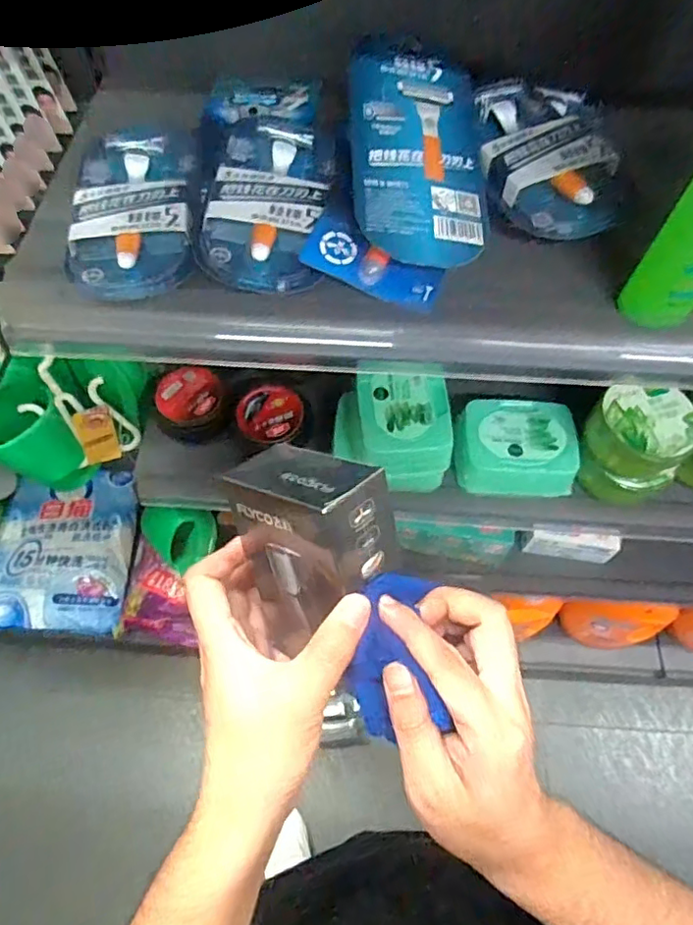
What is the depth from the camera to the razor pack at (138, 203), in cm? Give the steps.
Opposite edges: (129, 129), (129, 302)
Real size parallel to the image plane ≈ 13.1 cm
Size in the image = 302 - 129 = 173 px
Focal length ≈ 570 px
Depth = focal length * real size / size in the image = 570 * 13.1 / 173 = 43.2 cm
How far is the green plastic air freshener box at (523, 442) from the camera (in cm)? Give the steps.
Opposite edges: (453, 448), (579, 448)
Real size parallel to the image plane ≈ 13.8 cm
Size in the image = 579 - 453 = 126 px
Depth = focal length * real size / size in the image = 570 * 13.8 / 126 = 62.4 cm
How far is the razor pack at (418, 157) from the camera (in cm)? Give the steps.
Opposite edges: (402, 51), (424, 267)
Real size parallel to the image plane ≈ 15.7 cm
Size in the image = sqrt((424 - 402)^2 + (267 - 51)^2) = 217 px
Depth = focal length * real size / size in the image = 570 * 15.7 / 217 = 41.2 cm
